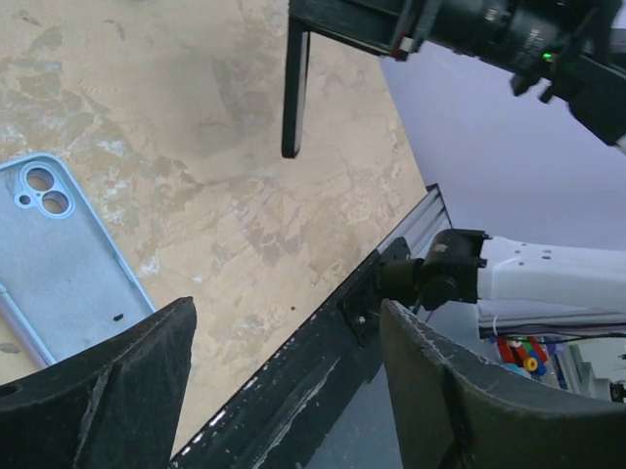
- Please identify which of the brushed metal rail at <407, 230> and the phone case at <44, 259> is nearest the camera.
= phone case
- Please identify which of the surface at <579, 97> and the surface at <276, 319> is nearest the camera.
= surface at <579, 97>
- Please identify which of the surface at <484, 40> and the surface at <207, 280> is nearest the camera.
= surface at <484, 40>
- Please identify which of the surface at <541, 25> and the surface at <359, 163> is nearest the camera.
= surface at <541, 25>
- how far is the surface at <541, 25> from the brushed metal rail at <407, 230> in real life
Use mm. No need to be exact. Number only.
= 420
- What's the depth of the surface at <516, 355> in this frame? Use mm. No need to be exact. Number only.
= 889
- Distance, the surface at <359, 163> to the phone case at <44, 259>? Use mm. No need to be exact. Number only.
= 442
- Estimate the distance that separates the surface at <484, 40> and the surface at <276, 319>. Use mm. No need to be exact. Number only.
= 312
